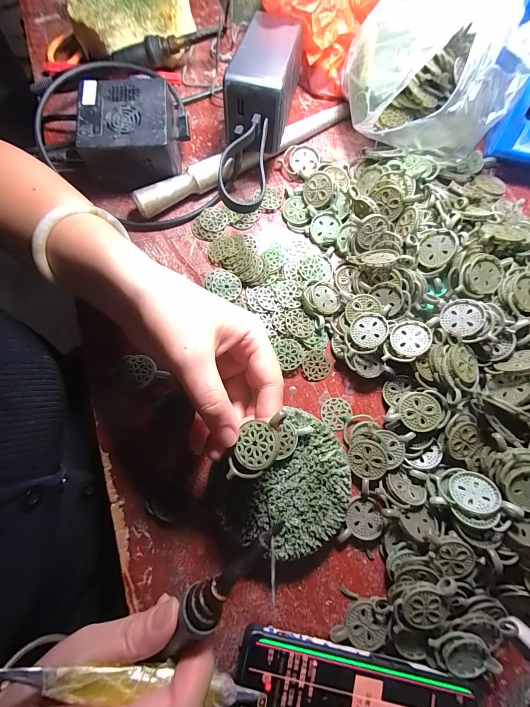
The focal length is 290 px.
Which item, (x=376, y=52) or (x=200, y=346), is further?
(x=376, y=52)

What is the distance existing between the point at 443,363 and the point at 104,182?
0.332m

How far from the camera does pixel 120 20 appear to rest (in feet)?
0.912

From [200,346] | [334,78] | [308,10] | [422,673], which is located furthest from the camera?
[334,78]

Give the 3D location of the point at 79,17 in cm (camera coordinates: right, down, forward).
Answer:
(-17.7, -32.1, 27.7)

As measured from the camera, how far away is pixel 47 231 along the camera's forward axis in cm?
19.8

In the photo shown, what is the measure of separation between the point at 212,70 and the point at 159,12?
6.1cm

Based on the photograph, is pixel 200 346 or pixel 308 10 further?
pixel 308 10

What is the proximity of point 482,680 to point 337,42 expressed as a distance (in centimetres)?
52.4

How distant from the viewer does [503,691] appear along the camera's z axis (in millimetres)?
201

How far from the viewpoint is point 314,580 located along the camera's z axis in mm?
216

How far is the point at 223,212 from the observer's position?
27.7cm

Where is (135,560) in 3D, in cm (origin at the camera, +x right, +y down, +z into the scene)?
(-9.8, 15.5, 21.8)

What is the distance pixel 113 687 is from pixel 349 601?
155 mm

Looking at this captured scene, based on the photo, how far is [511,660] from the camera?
0.206 m

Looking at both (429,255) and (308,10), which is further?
(308,10)

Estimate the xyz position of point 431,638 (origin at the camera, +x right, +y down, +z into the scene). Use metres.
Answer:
(0.112, 0.192, 0.196)

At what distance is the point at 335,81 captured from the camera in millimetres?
295

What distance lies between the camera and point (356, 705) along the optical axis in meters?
0.190

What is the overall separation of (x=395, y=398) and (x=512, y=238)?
15.3 cm

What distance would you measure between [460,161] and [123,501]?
436mm

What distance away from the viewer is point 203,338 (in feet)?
0.552

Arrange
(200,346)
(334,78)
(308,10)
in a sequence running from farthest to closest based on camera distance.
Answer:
(334,78) → (308,10) → (200,346)
